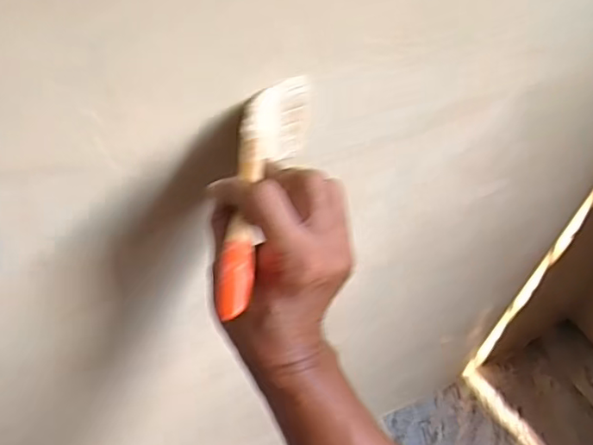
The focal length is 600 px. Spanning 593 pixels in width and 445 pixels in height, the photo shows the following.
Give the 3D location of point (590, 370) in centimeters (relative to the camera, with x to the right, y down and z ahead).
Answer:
(52.3, 26.3, 106.3)

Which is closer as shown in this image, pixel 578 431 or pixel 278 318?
pixel 278 318

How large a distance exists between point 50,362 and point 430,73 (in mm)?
400

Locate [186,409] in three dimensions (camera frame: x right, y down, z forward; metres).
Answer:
(-0.137, 0.233, 0.745)

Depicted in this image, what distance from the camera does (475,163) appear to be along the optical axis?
62.3 cm

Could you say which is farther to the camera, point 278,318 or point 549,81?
point 549,81

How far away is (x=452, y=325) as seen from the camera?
0.935 metres

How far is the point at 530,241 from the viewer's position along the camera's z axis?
0.840 meters

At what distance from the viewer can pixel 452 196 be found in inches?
25.56

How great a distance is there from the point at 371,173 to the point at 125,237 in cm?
22.7

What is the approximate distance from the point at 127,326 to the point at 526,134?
44.9 centimetres

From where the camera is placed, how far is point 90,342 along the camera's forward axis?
0.514 metres

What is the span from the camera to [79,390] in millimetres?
555

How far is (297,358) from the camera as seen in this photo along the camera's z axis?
14.56 inches

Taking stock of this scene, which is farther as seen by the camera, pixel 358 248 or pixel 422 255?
pixel 422 255

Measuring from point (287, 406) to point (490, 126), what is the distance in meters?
0.362

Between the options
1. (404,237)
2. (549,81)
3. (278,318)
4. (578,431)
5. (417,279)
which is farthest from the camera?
(578,431)

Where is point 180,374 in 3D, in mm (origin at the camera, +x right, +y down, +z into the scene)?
(-139, 183, 719)

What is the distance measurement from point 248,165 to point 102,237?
0.132 meters

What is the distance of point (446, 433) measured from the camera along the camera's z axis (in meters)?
1.002

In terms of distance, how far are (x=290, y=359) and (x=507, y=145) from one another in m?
0.387

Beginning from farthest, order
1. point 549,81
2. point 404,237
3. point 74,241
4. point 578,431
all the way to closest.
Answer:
point 578,431 → point 404,237 → point 549,81 → point 74,241

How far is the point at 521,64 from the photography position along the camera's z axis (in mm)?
547
